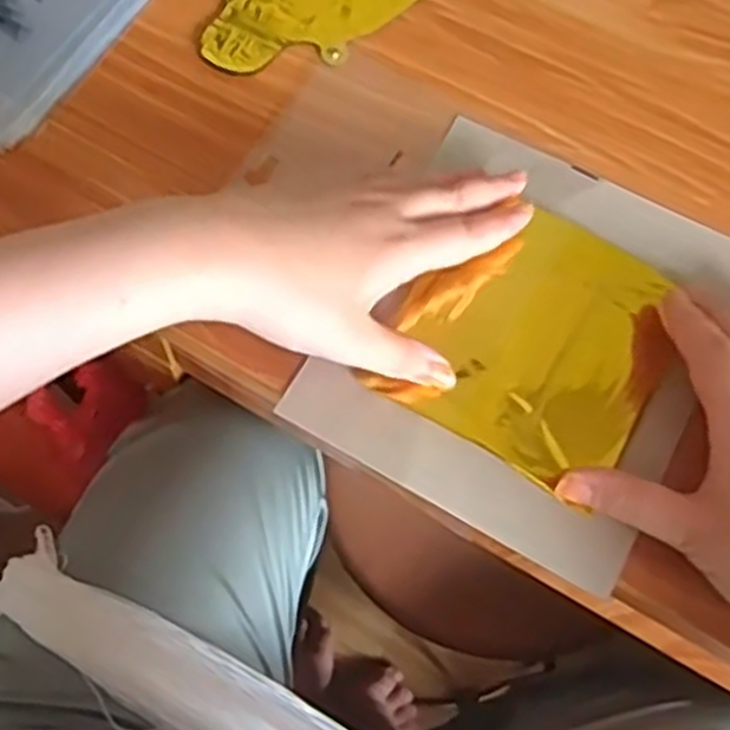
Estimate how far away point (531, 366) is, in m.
0.420
